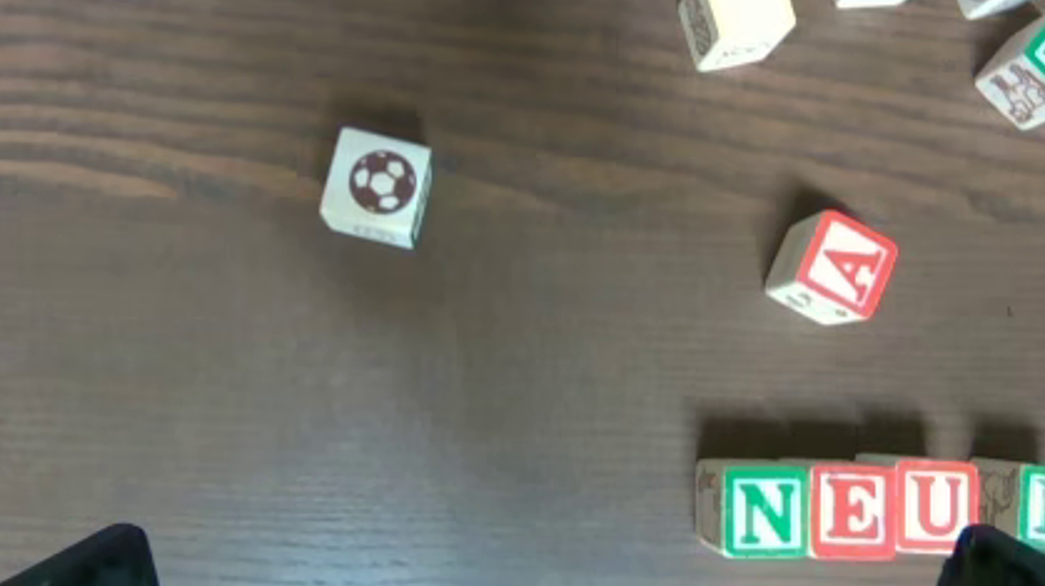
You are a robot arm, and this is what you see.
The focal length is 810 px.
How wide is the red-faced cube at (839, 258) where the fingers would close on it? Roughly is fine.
About 4 cm, judging by the image.
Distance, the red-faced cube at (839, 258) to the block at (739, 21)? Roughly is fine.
It's about 9 cm.
